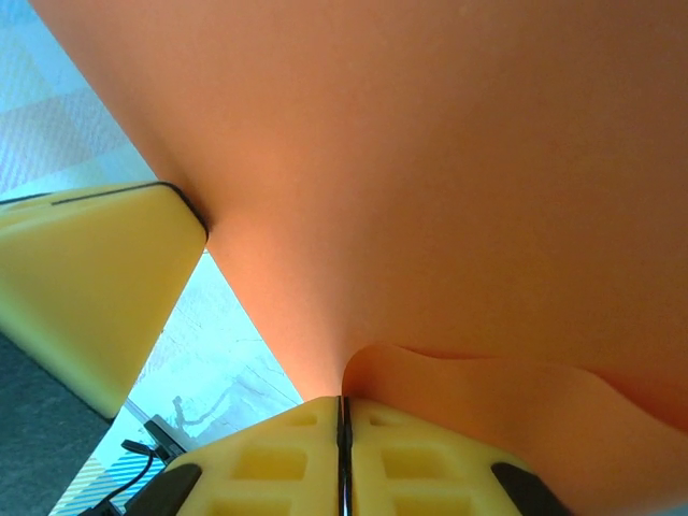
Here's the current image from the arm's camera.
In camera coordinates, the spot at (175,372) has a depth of 0.22 meters.
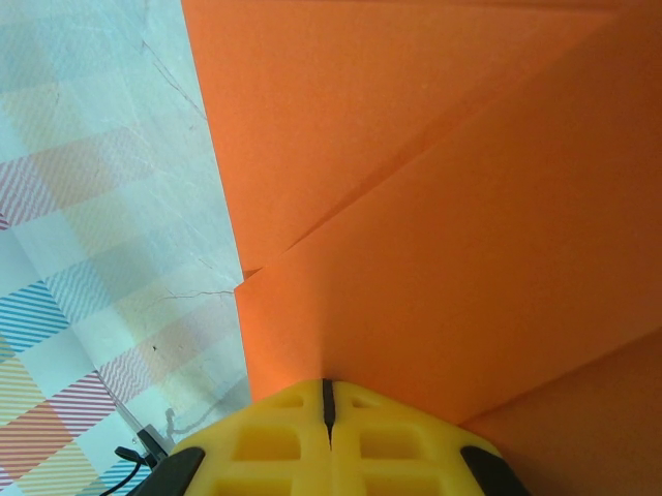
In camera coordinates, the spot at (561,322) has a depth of 0.05 meters.
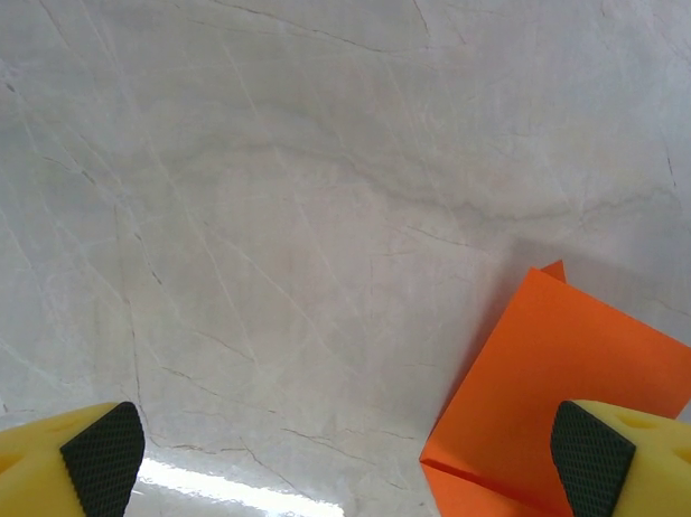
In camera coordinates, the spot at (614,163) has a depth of 0.22 meters.
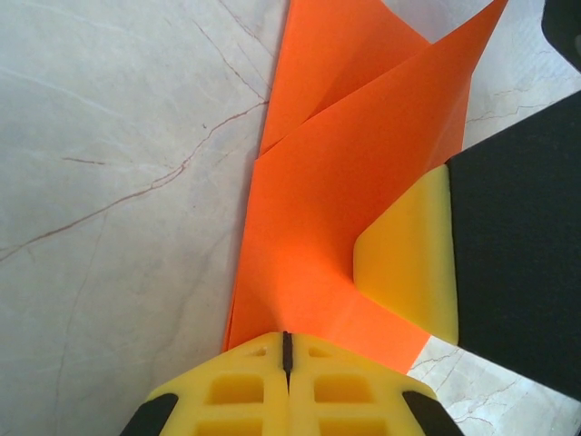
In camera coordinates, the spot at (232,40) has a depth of 0.08 meters.
